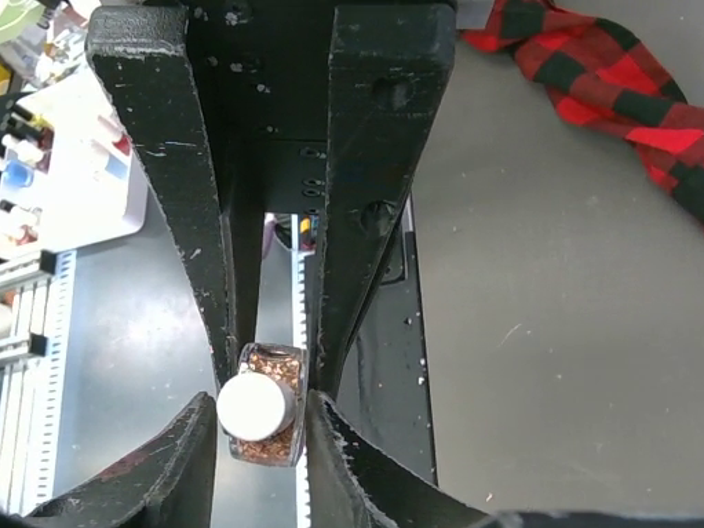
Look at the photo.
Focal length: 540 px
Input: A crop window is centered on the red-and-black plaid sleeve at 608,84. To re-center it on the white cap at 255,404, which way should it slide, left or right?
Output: Left
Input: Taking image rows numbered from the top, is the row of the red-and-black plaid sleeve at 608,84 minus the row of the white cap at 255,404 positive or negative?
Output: Negative
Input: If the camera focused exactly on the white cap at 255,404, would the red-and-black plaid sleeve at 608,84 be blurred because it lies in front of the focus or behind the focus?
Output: Behind the focus
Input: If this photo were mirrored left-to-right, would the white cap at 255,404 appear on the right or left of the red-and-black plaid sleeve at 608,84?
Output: Right
